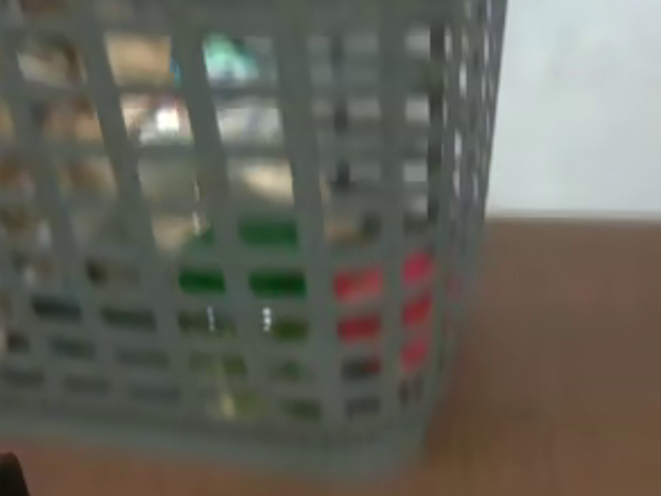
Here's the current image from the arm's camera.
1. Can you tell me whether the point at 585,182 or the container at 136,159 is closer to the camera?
The container at 136,159.
